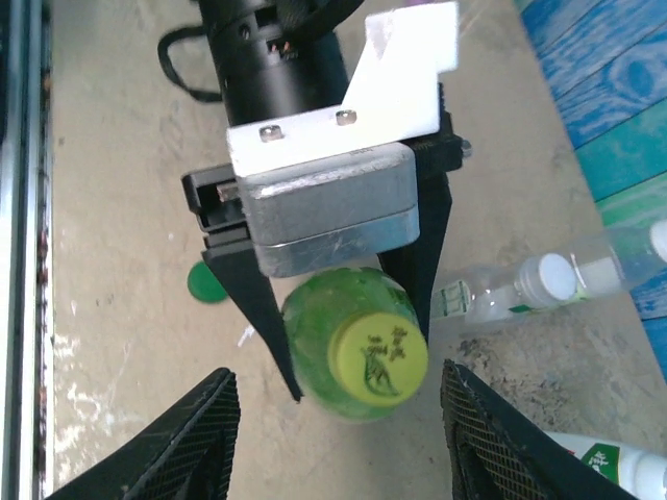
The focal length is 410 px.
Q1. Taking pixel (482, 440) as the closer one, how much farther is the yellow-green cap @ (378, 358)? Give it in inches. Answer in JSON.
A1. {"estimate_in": 2.1}

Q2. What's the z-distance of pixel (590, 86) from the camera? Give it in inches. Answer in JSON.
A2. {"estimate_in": 25.3}

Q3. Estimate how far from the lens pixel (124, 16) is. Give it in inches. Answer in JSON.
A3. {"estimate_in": 16.8}

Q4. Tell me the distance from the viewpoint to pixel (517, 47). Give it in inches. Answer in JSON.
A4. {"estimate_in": 27.3}

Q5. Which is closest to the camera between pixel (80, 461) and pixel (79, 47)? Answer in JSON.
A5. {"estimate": "pixel (80, 461)"}

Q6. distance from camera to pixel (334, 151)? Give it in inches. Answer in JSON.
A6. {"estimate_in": 3.8}

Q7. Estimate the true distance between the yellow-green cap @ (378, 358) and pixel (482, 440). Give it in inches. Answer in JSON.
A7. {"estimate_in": 2.2}

